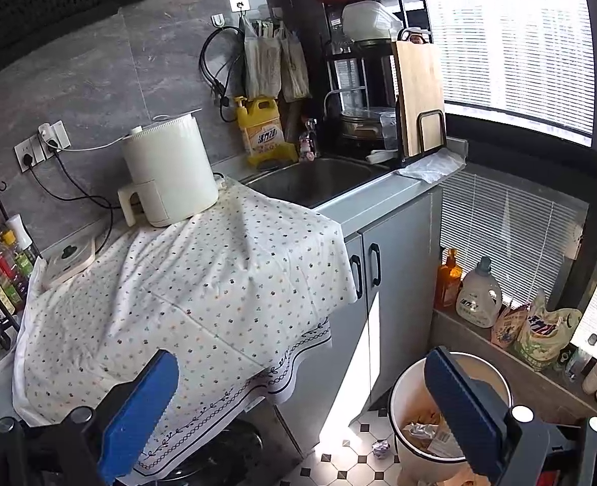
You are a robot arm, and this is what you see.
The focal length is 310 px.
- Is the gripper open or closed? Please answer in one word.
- Open
- camera to the dotted cloth at (199, 278) longer than camera to the sink at (316, 176)?
- no
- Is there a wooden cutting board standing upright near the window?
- Yes, there is.
- Which has more distance from the camera: pixel (531, 390) or pixel (126, 367)?
- pixel (531, 390)
- Where along the depth axis is the white air fryer at (168, 171), counting from the camera?
- 69.0 centimeters
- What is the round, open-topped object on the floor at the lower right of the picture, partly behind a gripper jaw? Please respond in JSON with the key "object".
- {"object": "trash bin"}
- The small crumpled foil ball at (382, 449) and pixel (455, 411): which one is nearer to the camera?
- pixel (455, 411)
